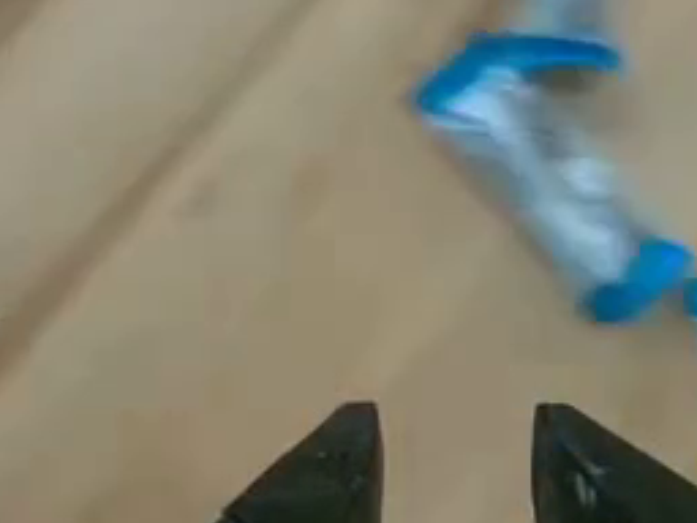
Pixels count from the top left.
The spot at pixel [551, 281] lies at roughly 26.6cm from the camera.
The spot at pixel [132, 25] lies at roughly 27.2cm from the camera.
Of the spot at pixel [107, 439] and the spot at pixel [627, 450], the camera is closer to the spot at pixel [627, 450].
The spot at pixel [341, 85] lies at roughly 27.1cm from the camera.
